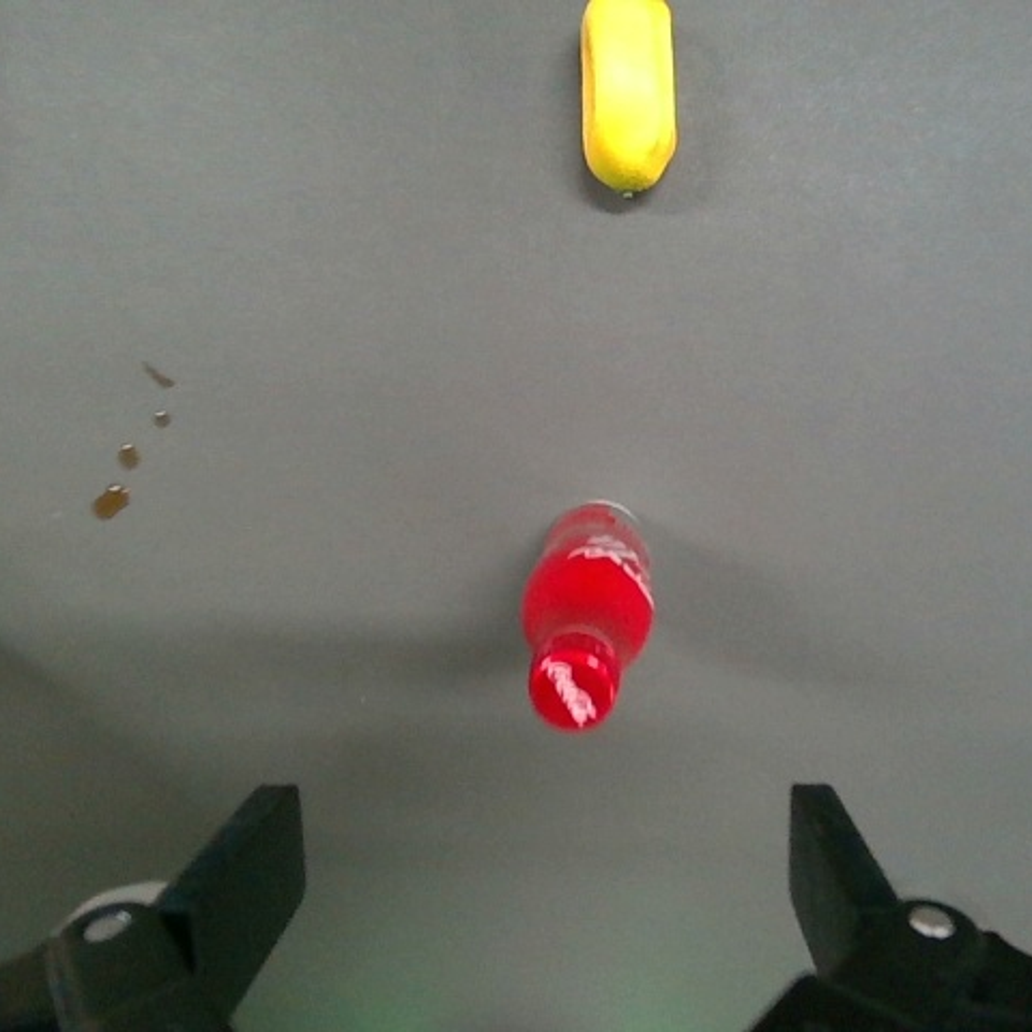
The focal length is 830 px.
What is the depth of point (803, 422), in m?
0.42
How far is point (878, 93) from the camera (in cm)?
38.9
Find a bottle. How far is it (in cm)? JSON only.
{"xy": [590, 603], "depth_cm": 28.9}
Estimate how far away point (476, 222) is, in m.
0.41
